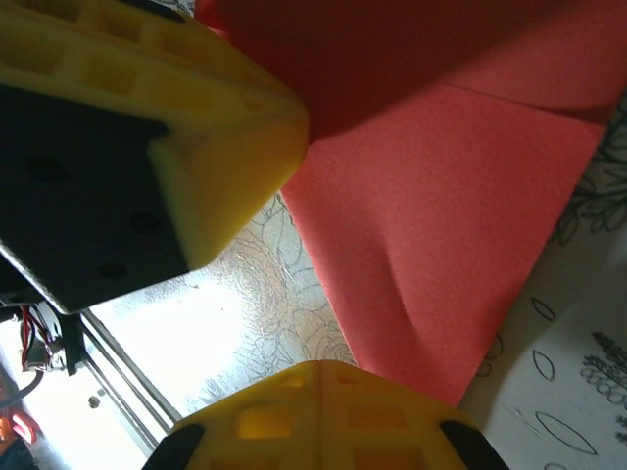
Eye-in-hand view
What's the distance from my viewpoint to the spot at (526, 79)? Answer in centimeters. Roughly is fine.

Roughly 6 centimeters.

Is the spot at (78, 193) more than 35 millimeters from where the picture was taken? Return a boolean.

True

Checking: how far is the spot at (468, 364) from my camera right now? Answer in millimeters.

The camera is 84 millimeters from the spot at (468, 364).

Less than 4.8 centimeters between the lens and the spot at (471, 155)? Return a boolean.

False

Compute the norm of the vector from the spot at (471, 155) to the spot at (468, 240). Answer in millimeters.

roughly 17 millimeters

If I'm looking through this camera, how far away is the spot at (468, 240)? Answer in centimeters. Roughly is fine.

Roughly 8 centimeters from the viewpoint.

